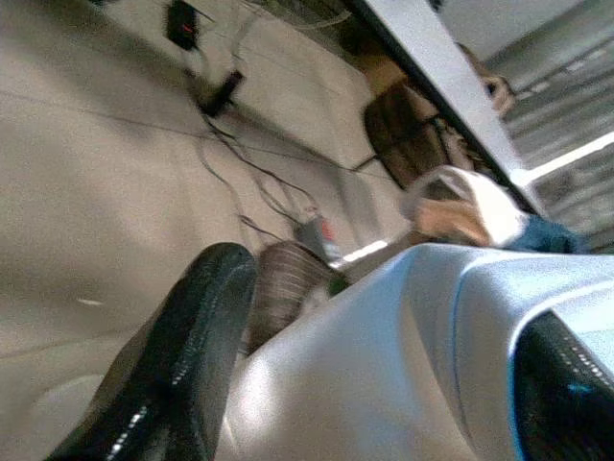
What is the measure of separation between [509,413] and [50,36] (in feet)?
4.07

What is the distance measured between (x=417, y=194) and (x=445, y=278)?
1.412ft

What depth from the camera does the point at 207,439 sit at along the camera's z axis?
6.6cm

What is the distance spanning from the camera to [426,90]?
0.76m

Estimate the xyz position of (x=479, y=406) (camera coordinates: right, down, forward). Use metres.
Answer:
(0.033, 0.034, 0.073)

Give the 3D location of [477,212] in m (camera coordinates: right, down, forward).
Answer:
(0.193, -0.016, 0.437)

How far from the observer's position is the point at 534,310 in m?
0.07

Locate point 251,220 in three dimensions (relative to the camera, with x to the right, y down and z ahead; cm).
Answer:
(-17.3, -1.9, 120.5)

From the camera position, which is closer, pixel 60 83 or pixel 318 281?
pixel 318 281

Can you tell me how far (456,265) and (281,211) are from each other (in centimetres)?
124.6

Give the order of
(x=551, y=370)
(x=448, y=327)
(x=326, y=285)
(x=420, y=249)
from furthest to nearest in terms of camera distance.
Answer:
(x=326, y=285) → (x=420, y=249) → (x=448, y=327) → (x=551, y=370)

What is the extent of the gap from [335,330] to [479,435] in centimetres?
5.5

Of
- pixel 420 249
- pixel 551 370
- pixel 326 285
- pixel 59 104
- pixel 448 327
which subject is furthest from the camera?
pixel 59 104

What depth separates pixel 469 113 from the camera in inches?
34.99

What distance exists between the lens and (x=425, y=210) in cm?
45.8

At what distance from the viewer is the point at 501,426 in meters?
0.07

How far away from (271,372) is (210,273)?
0.07 metres

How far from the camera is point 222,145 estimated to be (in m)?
1.26

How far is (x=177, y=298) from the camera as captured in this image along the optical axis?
0.07 meters

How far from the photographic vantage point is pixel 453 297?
0.09 m

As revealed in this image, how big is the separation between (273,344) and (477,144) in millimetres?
905

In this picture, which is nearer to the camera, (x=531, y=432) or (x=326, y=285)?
(x=531, y=432)

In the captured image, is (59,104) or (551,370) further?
(59,104)
